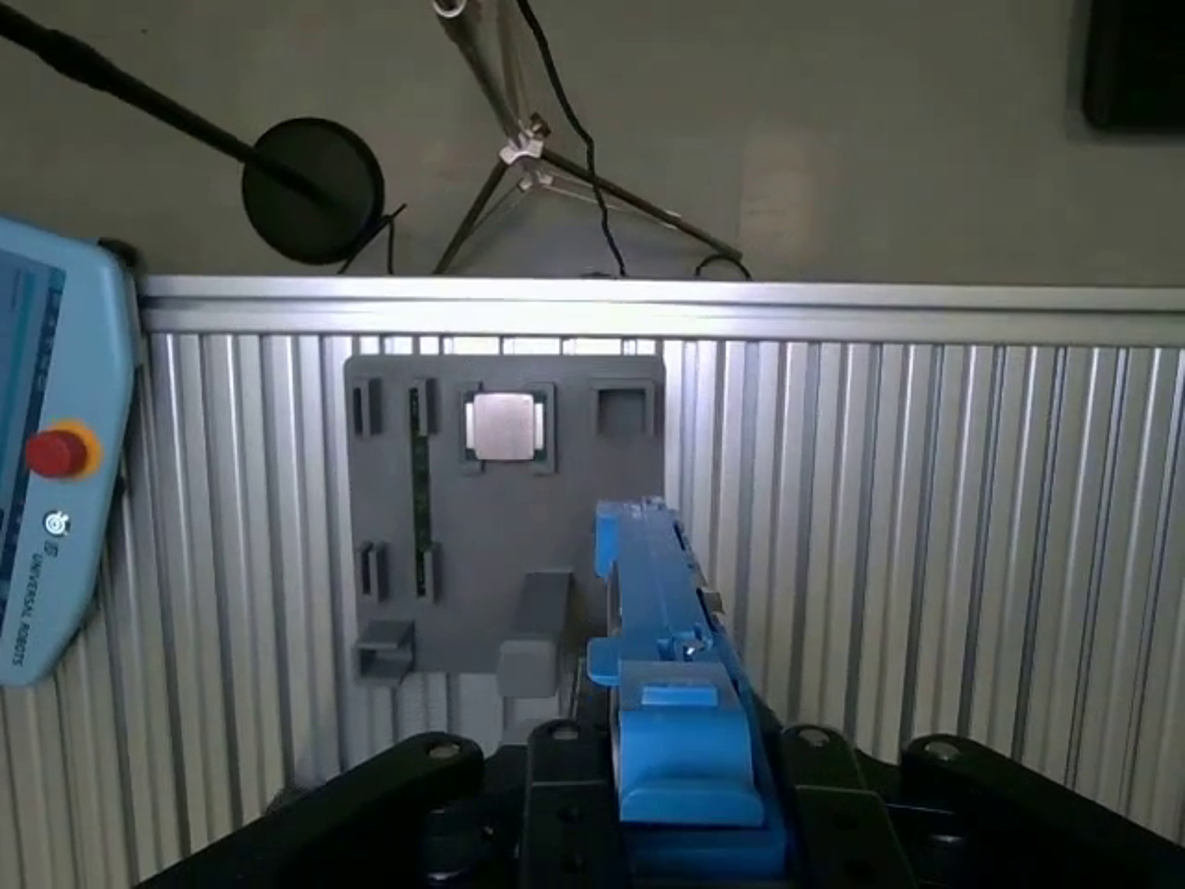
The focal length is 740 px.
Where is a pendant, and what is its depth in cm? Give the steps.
Position in the image: (47, 482)
Edge pixels: (69, 239), (69, 641)
Size in pixels = 641 - 239 = 402 px
Actual size ~ 25.7 cm
Depth = focal length * actual size / size in pixels = 740 * 25.7 / 402 = 47.3 cm
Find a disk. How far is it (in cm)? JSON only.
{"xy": [648, 593], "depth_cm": 16.6}
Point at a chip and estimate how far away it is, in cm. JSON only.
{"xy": [504, 423], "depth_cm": 46.3}
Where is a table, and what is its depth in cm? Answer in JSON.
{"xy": [926, 521], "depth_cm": 48.6}
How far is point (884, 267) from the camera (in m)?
1.230
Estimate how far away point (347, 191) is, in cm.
116.6
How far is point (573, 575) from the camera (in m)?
0.486
